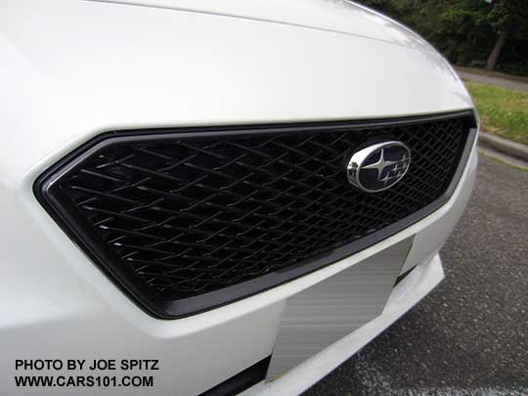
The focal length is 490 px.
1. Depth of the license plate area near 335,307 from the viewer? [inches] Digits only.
28.9
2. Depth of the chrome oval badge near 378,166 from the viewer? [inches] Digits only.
28.0
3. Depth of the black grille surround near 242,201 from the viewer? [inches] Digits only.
24.3
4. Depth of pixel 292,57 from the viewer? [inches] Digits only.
26.2
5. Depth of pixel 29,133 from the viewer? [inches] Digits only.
19.8
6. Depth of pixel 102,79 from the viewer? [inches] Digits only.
20.8
